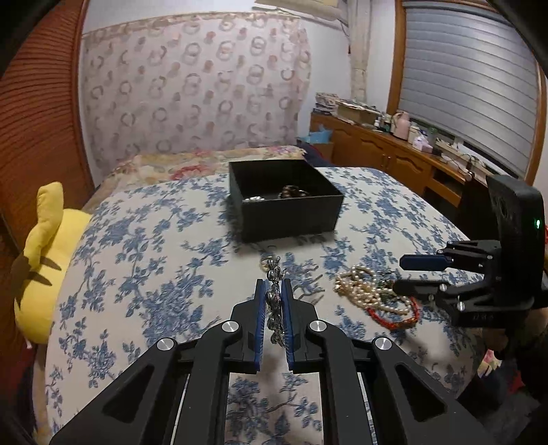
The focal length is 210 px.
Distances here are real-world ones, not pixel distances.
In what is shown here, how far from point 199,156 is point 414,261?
137.5 centimetres

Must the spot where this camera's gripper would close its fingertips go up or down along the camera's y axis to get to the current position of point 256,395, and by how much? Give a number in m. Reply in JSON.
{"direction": "down", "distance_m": 0.085}

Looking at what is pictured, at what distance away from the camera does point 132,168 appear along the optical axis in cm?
100.7

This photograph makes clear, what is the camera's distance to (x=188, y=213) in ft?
0.96

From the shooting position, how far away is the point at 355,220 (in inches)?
12.18

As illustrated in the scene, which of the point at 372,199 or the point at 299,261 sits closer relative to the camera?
the point at 299,261

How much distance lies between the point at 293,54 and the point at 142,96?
5.010ft

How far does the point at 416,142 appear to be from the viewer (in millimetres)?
1182

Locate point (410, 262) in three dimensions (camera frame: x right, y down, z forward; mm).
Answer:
(147, 32, 192)

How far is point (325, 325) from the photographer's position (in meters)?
0.08

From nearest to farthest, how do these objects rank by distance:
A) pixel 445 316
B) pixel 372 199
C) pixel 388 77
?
pixel 445 316 → pixel 372 199 → pixel 388 77

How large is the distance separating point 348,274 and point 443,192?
1.28m

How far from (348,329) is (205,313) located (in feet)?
0.43

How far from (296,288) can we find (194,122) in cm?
203.9

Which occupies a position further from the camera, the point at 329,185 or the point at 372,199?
the point at 372,199

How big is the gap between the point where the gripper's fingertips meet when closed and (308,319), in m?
0.05

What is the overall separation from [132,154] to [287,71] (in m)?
1.77

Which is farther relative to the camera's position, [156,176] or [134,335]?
[156,176]

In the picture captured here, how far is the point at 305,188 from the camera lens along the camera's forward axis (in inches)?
13.51

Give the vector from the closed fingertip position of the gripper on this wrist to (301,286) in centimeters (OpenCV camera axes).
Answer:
(2.9, 1.9, 7.7)

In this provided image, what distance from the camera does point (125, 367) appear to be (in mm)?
116

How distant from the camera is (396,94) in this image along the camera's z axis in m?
1.45

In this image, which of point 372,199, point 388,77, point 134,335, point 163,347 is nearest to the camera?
point 163,347

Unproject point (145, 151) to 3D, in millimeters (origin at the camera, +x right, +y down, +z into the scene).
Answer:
(-1257, -795, 1674)

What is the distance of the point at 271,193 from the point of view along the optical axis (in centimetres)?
34.9

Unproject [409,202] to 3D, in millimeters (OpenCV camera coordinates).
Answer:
(294, -65, 384)

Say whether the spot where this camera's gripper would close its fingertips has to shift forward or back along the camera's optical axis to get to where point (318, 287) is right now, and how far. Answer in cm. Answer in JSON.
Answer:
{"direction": "forward", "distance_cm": 7.7}
